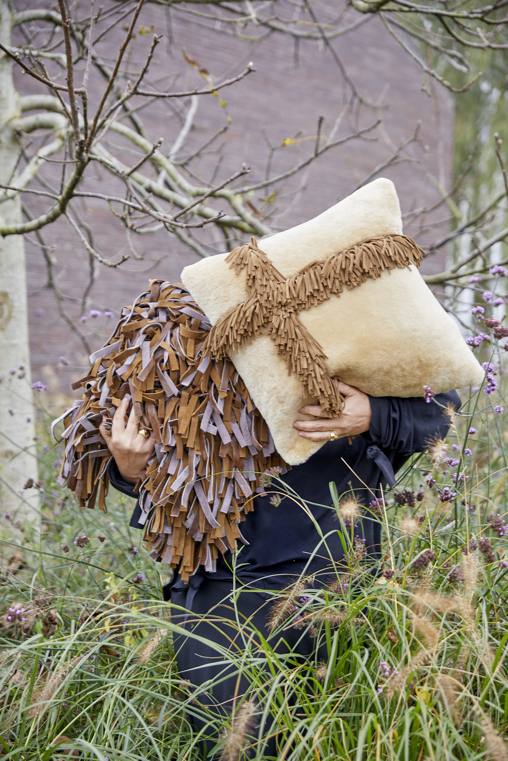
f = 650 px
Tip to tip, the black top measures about 0.72 m.
